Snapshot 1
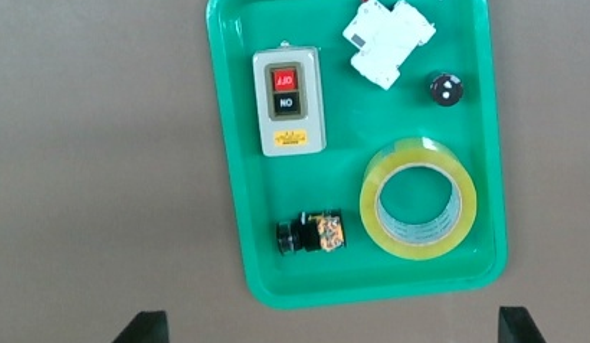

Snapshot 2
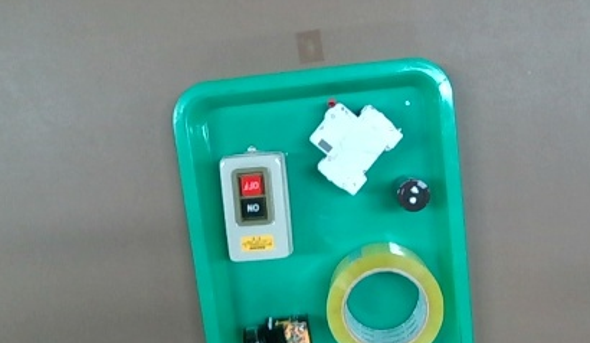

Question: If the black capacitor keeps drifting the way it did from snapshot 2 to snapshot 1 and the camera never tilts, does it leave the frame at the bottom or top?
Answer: Top.

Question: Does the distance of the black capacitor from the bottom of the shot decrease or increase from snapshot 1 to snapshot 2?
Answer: Decrease.

